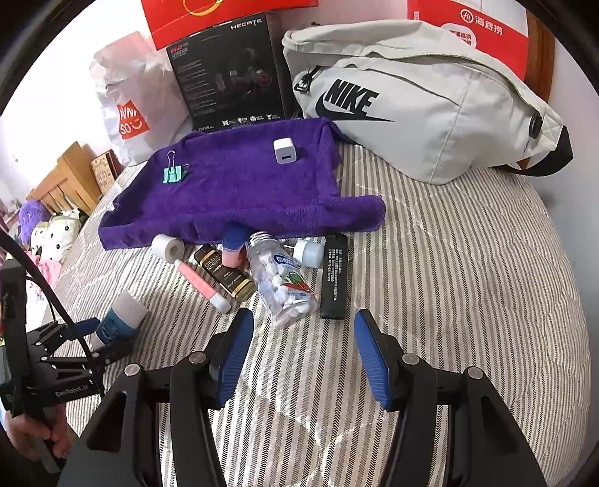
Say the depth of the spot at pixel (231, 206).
Maybe 26.3 cm.

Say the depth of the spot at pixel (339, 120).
Maybe 28.7 cm.

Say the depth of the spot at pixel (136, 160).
Maybe 40.4 cm.

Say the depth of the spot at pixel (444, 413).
Maybe 12.0 cm.

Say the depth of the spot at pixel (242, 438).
Maybe 12.8 cm.

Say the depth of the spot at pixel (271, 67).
Maybe 29.6 cm.

